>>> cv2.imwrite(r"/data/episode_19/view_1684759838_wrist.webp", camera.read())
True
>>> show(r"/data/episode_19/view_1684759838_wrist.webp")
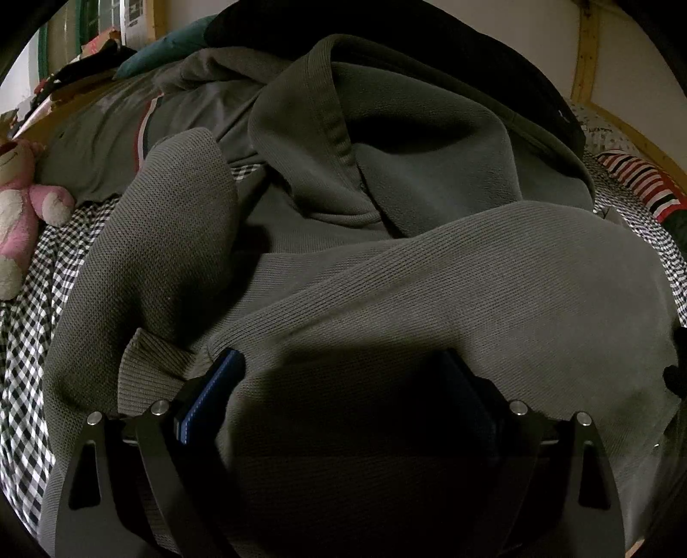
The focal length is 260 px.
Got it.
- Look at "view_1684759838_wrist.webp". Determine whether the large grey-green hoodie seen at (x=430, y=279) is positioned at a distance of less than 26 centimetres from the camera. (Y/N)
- Y
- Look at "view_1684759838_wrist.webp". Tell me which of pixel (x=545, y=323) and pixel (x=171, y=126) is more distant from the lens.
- pixel (x=171, y=126)
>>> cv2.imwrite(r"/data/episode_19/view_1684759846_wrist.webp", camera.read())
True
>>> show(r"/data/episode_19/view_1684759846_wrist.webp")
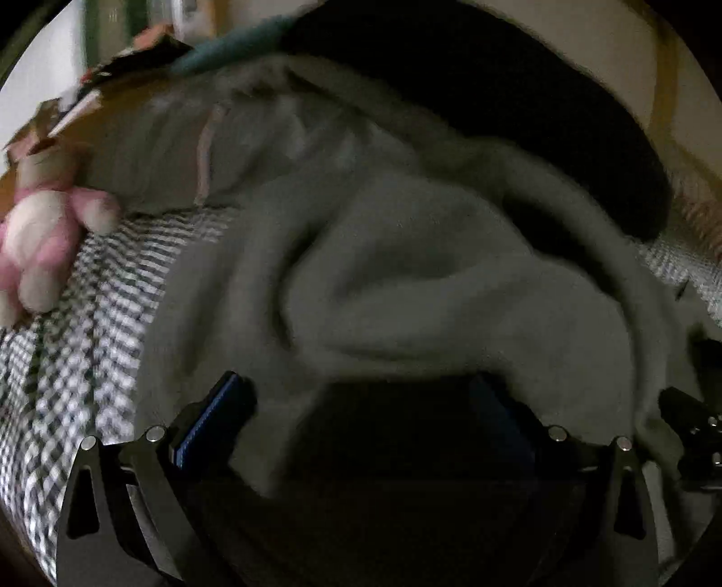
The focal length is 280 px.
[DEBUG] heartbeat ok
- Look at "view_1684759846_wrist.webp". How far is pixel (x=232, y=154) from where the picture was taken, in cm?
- 28.9 centimetres
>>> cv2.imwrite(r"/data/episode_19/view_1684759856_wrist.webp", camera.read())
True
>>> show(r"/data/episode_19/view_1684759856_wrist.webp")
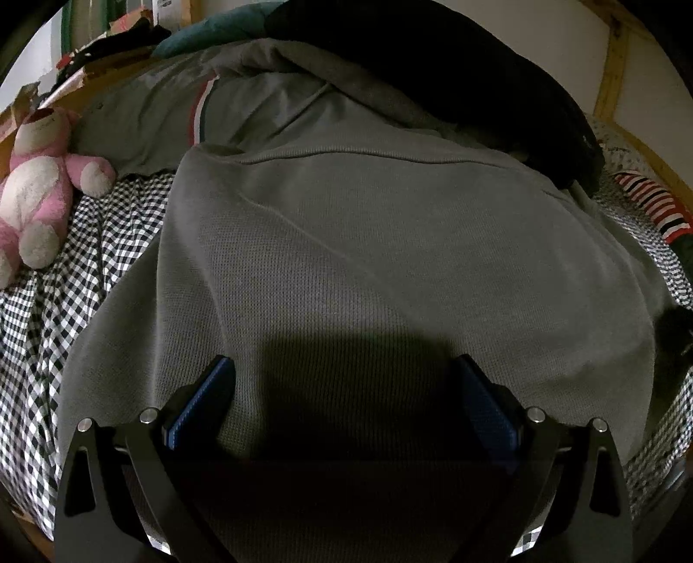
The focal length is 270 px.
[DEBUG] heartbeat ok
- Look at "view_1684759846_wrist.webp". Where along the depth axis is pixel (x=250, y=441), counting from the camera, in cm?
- 9.3 centimetres
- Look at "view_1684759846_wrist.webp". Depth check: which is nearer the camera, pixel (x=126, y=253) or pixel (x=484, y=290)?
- pixel (x=484, y=290)
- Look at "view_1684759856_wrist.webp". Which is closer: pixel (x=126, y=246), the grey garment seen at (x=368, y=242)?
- the grey garment seen at (x=368, y=242)
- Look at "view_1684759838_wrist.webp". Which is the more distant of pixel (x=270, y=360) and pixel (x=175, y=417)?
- pixel (x=270, y=360)
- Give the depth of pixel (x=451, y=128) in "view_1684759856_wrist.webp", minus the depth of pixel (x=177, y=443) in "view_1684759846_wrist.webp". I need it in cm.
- 23.1 centimetres
